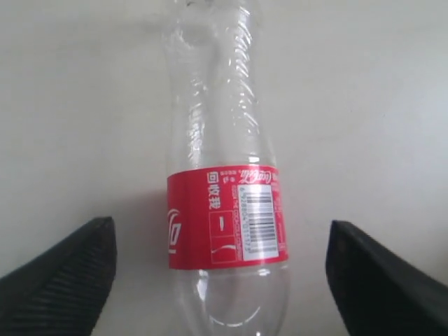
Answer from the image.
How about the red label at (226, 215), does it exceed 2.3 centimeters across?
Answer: yes
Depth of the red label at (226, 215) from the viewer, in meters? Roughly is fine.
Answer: 0.16 meters
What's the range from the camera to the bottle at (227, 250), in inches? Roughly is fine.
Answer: 6 inches
